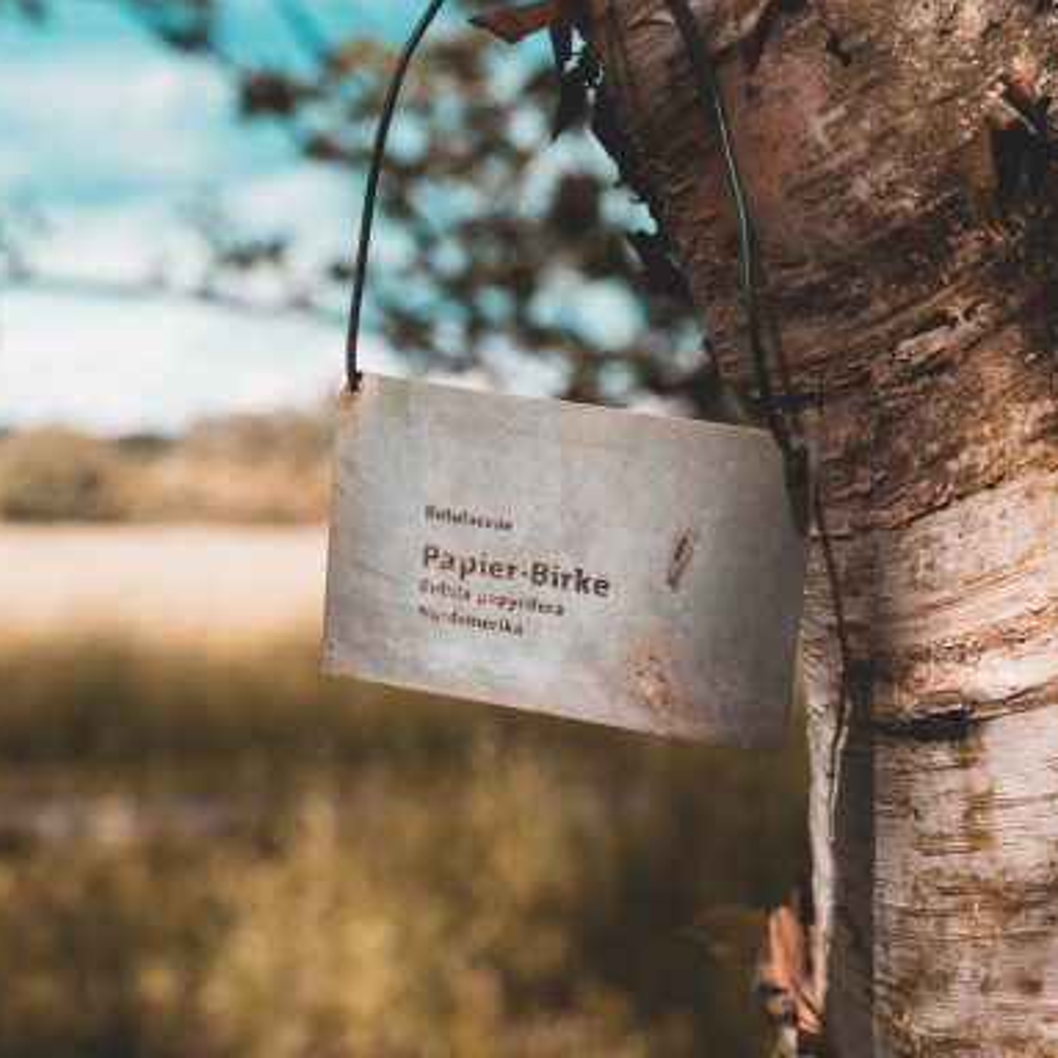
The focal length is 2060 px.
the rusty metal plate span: 15.0 cm.
